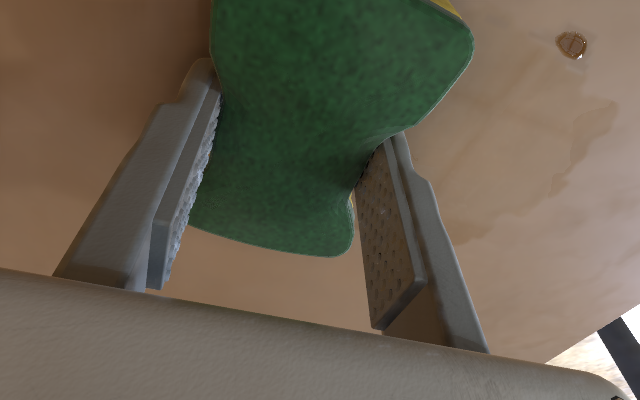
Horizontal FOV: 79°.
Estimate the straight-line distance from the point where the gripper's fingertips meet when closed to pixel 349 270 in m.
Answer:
0.10

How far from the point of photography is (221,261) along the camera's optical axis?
201 mm

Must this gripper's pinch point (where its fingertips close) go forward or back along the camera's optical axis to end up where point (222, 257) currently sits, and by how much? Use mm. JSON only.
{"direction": "forward", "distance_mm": 57}

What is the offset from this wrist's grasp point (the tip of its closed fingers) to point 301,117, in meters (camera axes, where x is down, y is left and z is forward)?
(0.012, -0.003, -0.033)

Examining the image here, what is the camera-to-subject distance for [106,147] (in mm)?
153

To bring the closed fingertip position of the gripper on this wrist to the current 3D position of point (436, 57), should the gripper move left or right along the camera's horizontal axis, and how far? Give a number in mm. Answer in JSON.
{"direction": "right", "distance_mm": 38}

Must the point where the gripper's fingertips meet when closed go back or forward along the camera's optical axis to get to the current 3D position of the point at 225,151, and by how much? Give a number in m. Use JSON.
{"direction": "back", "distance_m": 0.024}

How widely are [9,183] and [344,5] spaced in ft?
0.53

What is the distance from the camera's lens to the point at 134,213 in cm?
6.8

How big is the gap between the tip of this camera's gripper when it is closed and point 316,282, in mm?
109

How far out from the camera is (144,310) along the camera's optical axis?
4.5 centimetres

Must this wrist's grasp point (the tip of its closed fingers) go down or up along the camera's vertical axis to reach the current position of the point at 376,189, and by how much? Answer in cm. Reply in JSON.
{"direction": "down", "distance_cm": 3.2}

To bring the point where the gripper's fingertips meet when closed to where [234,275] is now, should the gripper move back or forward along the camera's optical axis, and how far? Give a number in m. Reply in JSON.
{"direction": "forward", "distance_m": 0.067}

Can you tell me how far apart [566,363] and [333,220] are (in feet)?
9.08

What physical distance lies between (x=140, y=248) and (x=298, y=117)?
0.06m

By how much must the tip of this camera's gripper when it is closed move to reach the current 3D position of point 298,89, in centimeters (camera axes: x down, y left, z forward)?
(0.6, -0.3, -3.8)

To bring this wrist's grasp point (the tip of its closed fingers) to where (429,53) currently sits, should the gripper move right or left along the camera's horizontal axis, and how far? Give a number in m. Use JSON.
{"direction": "right", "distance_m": 0.036}

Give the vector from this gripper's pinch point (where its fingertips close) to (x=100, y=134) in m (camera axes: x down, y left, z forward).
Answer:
(0.010, 0.076, 0.007)

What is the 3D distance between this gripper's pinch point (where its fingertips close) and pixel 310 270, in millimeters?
98

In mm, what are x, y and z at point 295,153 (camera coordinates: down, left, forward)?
(-14, 7, 117)
